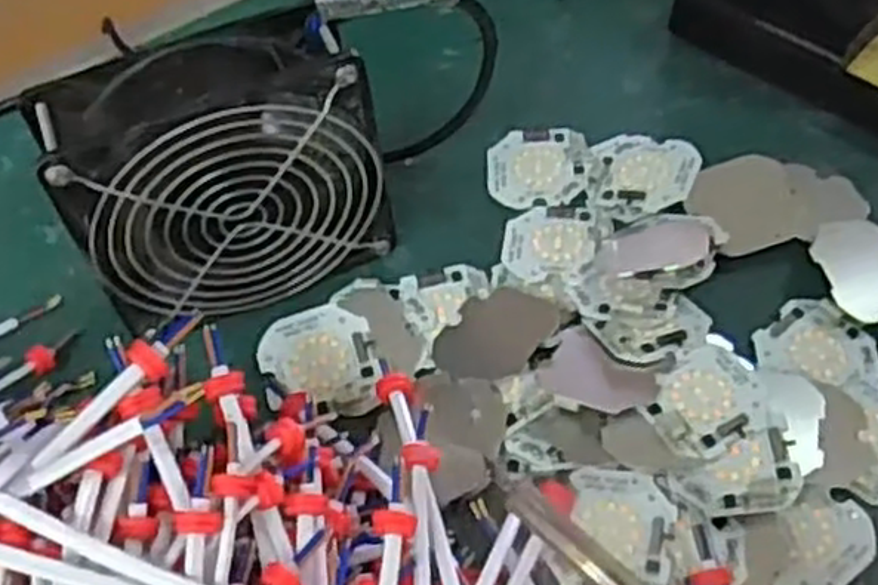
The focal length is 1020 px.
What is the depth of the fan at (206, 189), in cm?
41.1
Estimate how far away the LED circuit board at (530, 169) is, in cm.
48.6
